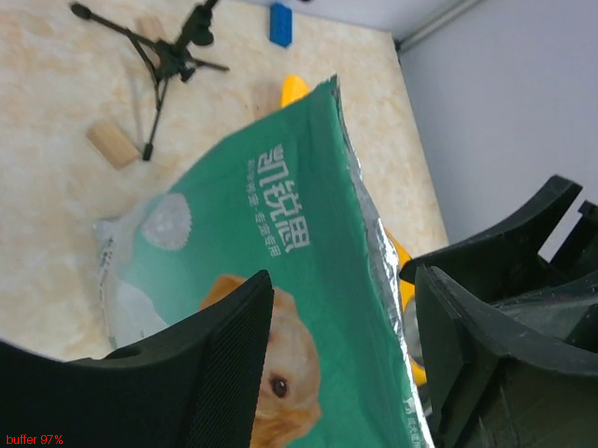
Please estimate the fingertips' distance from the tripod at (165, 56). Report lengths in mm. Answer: 429 millimeters
